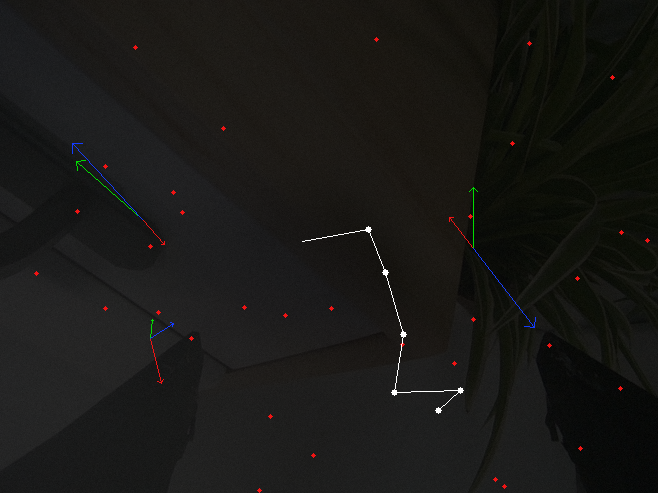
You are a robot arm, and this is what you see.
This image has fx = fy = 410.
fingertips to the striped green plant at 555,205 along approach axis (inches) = 5.5
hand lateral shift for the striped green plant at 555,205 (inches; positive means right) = 4.8
